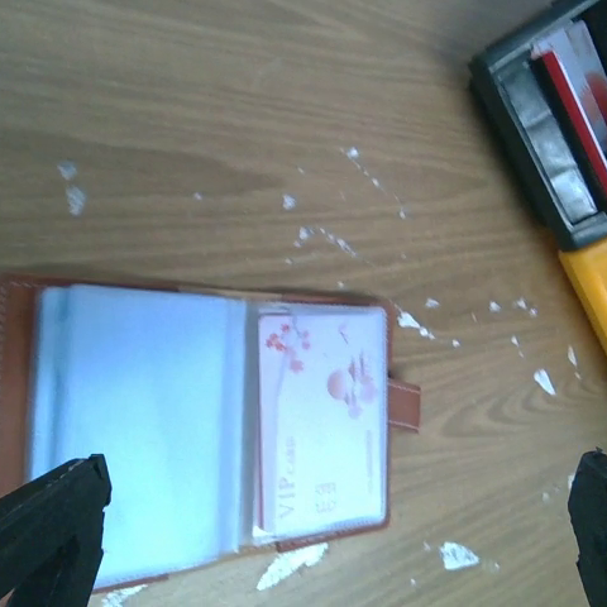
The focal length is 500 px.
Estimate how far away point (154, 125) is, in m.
0.188
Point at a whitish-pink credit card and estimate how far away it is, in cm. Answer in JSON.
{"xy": [320, 424], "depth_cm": 20.4}
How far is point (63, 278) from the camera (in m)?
0.168
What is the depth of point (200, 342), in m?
0.181
